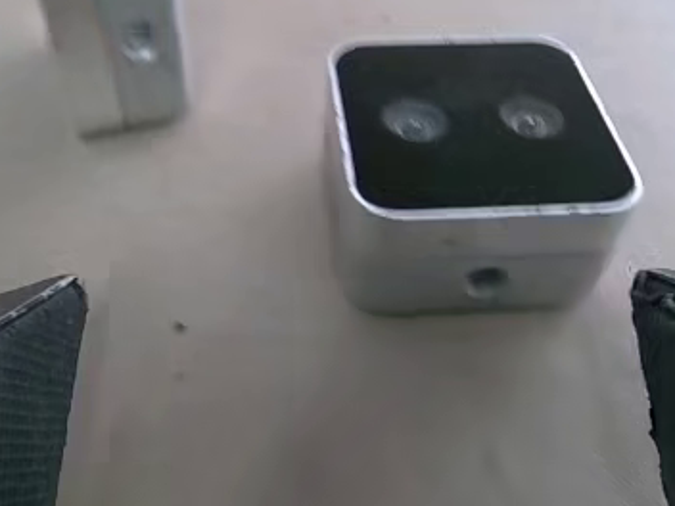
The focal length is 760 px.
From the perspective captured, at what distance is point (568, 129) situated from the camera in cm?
11.4

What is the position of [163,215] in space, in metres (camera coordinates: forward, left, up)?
(0.126, 0.029, 0.006)

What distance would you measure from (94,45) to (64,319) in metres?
0.058

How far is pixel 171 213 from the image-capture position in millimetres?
126

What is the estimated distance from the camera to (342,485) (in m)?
0.097

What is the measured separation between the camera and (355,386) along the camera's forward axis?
107mm

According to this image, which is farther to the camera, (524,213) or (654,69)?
(654,69)

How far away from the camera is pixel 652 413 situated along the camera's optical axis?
0.092 meters

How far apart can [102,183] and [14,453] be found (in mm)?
66

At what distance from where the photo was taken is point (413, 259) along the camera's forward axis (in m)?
0.106

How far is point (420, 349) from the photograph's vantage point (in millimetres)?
112

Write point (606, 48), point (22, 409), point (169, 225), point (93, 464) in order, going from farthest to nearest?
point (606, 48) > point (169, 225) > point (93, 464) > point (22, 409)

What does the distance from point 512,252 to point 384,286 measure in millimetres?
18

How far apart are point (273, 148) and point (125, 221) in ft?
0.098

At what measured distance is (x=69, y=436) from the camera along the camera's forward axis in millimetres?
99

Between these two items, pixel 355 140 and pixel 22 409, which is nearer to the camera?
pixel 22 409

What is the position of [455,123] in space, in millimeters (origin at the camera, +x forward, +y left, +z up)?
(113, -17, 19)

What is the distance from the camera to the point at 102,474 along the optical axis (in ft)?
0.312

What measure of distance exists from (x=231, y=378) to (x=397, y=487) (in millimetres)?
27

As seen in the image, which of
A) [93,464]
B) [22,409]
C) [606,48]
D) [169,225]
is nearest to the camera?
[22,409]

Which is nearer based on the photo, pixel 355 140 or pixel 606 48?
pixel 355 140

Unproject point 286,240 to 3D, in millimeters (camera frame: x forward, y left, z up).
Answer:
(124, 8, 2)

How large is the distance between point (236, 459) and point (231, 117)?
0.222 ft
